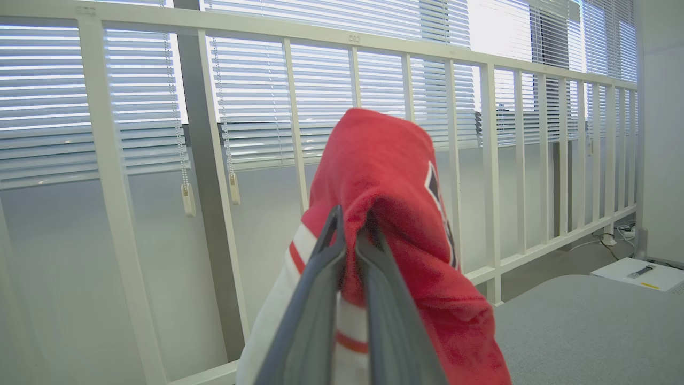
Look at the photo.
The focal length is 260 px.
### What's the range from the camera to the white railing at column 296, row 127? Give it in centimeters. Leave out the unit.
70.4

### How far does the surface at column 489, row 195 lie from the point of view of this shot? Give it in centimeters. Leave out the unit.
107.7

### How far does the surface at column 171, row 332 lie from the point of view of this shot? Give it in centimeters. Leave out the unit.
77.2

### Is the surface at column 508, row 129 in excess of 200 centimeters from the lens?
No.

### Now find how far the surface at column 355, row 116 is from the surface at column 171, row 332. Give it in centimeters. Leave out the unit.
95.4

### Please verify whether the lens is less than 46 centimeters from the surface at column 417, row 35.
No.

